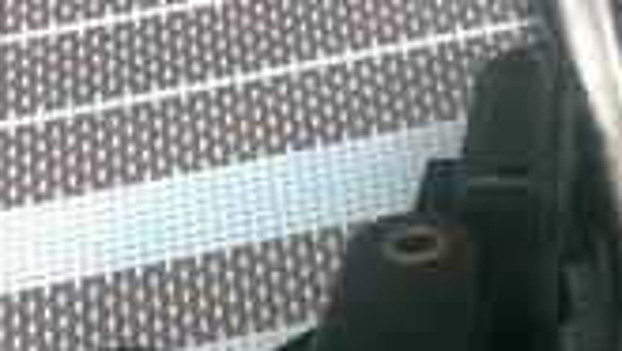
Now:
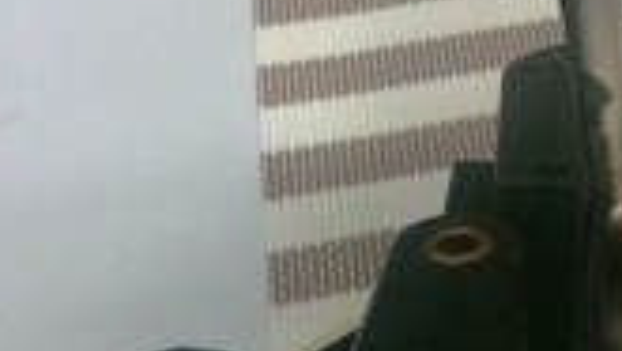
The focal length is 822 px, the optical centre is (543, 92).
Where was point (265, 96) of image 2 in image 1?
out of view
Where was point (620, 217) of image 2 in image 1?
moved
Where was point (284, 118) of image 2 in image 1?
out of view
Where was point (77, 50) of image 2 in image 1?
out of view
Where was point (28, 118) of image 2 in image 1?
out of view
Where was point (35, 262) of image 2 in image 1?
out of view
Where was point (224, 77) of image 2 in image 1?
out of view
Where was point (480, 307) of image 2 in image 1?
on the gripper
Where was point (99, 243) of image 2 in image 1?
out of view
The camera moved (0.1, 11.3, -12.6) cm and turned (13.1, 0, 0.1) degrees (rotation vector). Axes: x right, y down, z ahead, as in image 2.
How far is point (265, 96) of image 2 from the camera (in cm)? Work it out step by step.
Match in image 1: out of view, so can't triangulate
Estimated depth ≈ 18.4 cm
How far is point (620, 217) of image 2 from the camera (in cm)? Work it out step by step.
Match in image 1: it moved, so can't triangulate
Estimated depth ≈ 9.6 cm
